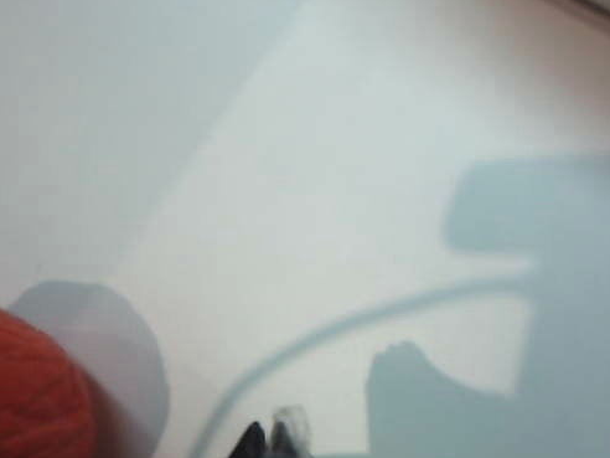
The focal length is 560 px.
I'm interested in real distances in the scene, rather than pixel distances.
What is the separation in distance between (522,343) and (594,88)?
0.069m

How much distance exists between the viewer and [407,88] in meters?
0.160

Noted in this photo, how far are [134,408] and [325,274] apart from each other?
0.069m

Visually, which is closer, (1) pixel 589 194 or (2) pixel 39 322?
(1) pixel 589 194

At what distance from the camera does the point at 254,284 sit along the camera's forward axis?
0.164 metres

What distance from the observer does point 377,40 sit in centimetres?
16.4

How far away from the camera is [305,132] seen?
0.166m

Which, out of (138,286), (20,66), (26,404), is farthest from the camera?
(20,66)

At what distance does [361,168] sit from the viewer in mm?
160

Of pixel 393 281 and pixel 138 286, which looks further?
pixel 138 286

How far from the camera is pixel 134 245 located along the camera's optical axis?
17.7cm

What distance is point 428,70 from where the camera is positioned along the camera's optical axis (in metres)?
0.159

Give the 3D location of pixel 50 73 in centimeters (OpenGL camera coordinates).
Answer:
(-8.7, 5.3, -19.6)

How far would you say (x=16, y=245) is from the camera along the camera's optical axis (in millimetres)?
189

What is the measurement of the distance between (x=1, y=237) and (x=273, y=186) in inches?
3.75

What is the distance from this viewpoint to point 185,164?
17.6 cm

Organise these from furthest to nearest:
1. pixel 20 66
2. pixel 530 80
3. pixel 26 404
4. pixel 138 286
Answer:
pixel 20 66, pixel 138 286, pixel 530 80, pixel 26 404

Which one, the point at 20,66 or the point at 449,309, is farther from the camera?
the point at 20,66

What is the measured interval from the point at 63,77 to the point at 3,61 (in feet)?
0.090

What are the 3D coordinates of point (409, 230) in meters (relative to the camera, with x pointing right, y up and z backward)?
(0.029, 0.000, -0.153)

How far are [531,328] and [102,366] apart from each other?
0.123 m

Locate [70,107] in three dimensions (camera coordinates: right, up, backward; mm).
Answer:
(-79, 41, -192)

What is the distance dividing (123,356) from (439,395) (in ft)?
0.304
